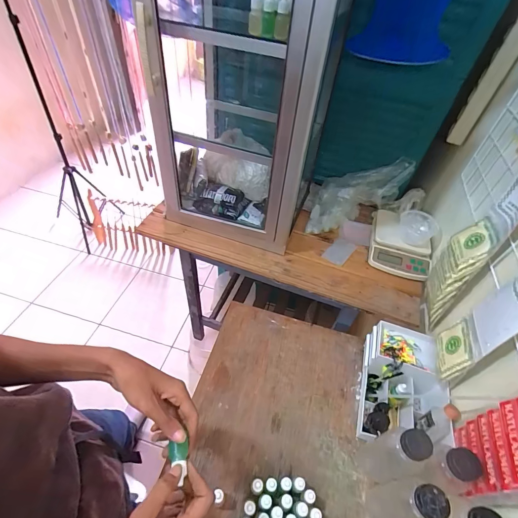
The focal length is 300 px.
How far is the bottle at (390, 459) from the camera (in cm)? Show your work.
Opposite edges: (358, 464), (433, 445)
True size ≈ 13.3 cm
Size in pixels = √((433 − 358)² + (464 − 445)²) = 77 px
Distance = focal length × true size / size in pixels = 300 × 13.3 / 77 = 51.8 cm
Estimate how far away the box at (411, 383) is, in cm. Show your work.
Opposite edges: (377, 323), (377, 436)
True size ≈ 24.1 cm
Size in pixels = 436 − 323 = 113 px
Distance = focal length × true size / size in pixels = 300 × 24.1 / 113 = 64.0 cm
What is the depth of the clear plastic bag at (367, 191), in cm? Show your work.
Opposite edges: (310, 216), (416, 164)
True size ≈ 35.7 cm
Size in pixels = √((416 − 310)² + (216 − 164)²) = 118 px
Distance = focal length × true size / size in pixels = 300 × 35.7 / 118 = 90.8 cm
